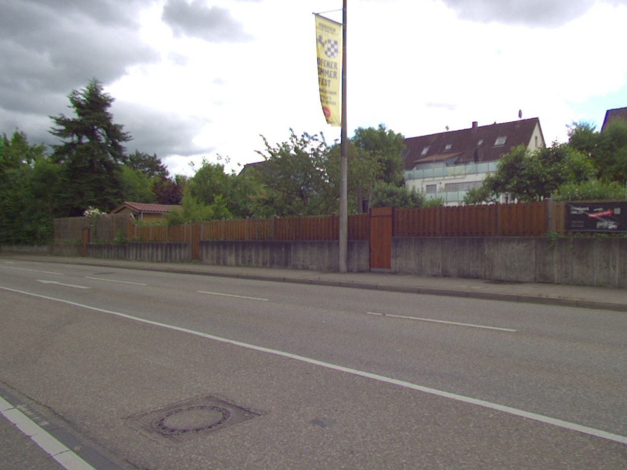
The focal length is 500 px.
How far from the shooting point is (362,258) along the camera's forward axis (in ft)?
56.9

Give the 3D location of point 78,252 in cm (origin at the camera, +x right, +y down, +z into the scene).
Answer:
(-1627, 121, 3640)

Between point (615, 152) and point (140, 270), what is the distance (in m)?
24.4

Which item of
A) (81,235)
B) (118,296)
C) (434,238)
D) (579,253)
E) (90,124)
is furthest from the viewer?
(90,124)

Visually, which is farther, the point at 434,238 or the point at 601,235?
the point at 434,238

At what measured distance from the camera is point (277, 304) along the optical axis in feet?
35.2

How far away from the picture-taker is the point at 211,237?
971 inches

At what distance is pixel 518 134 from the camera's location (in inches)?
1921

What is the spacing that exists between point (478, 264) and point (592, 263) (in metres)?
3.14

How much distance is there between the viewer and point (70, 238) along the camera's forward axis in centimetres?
3812

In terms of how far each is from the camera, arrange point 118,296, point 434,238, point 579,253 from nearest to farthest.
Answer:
point 579,253 → point 118,296 → point 434,238

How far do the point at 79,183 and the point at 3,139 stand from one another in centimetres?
1510

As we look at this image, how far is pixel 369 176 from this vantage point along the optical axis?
24.3 m

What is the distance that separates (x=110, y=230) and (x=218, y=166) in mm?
8149

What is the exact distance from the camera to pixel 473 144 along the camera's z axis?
51905 millimetres

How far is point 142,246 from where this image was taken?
2940 cm

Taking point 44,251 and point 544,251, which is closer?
point 544,251

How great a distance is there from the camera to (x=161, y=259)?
2771 centimetres

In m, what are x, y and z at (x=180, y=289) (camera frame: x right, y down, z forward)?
(-3.73, 1.51, 14.52)

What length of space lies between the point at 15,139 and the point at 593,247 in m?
51.6

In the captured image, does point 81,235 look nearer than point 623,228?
No

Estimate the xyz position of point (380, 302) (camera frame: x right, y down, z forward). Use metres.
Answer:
(1.45, 1.42, 10.62)

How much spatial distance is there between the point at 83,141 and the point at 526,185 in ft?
114
